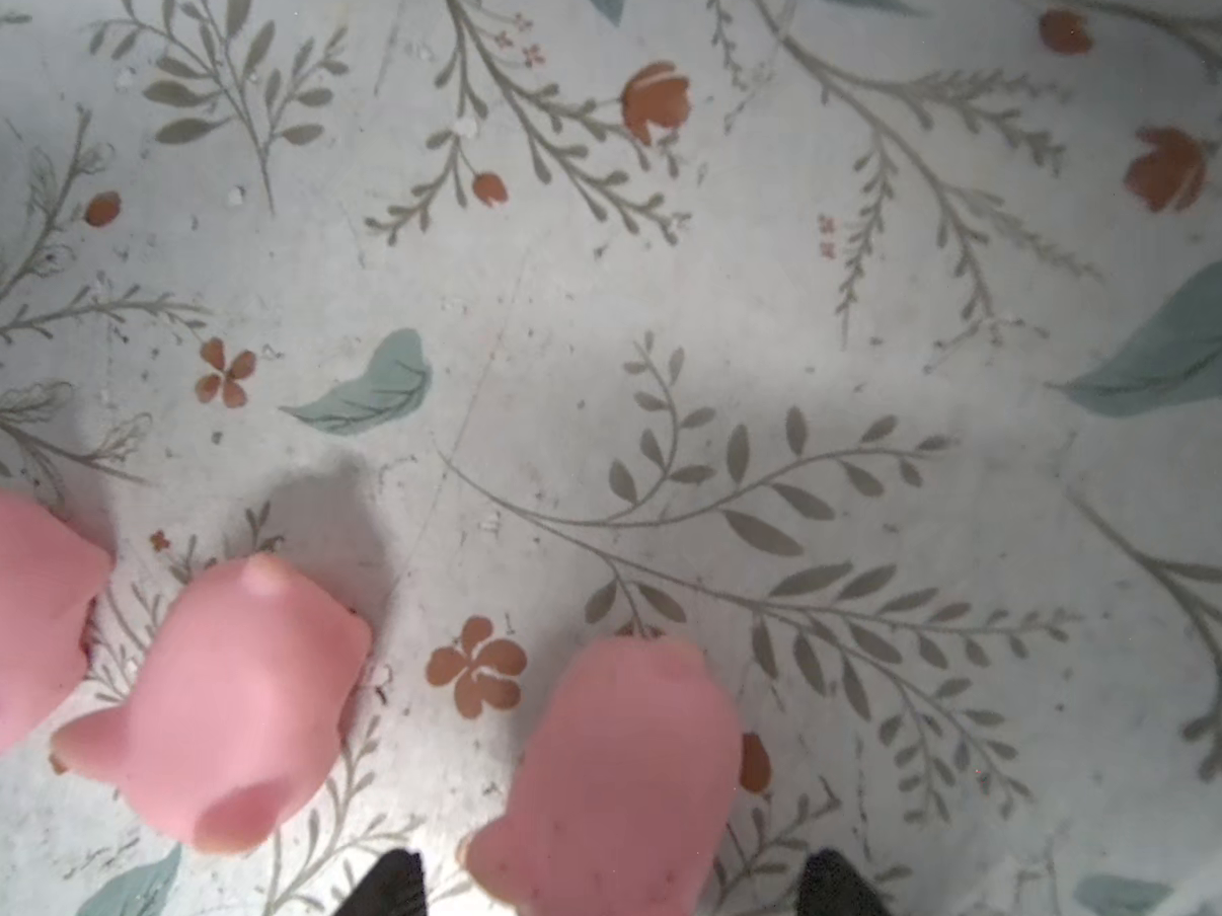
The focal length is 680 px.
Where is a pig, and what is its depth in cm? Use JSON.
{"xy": [614, 780], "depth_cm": 9.0}
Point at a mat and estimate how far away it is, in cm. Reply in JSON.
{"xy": [834, 327], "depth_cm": 10.8}
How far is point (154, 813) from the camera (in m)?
0.101
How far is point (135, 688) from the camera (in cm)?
10.3
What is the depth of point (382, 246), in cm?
12.0
